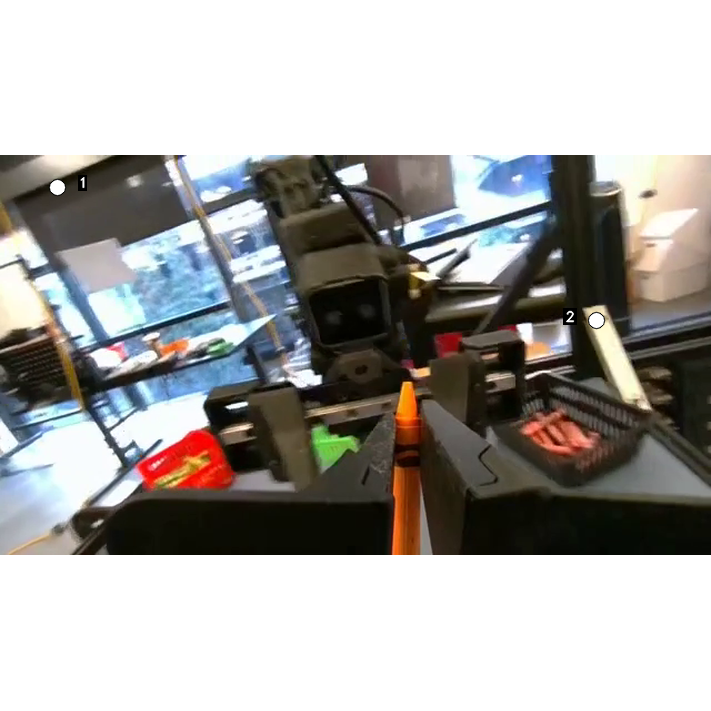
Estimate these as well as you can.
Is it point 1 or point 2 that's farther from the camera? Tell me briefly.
I'd go with point 1.
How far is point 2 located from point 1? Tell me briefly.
That's roughly 392 cm.
